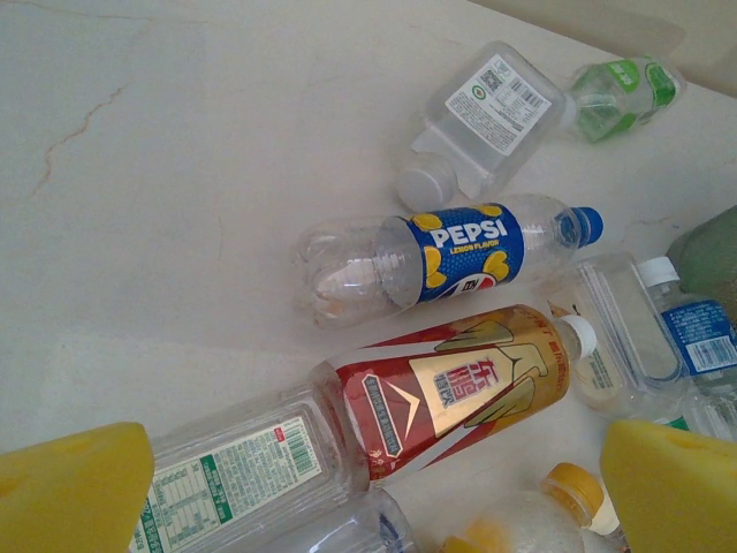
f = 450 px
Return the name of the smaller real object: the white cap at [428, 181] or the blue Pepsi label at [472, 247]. The white cap
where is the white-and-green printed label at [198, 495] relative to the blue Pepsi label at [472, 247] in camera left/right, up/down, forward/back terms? Left 0.130 meters; down 0.105 meters; back 0.093 meters
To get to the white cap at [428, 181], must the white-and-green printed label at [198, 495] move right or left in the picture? Right
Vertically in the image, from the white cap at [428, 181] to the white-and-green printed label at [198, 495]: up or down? Down
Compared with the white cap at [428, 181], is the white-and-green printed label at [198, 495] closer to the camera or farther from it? Closer
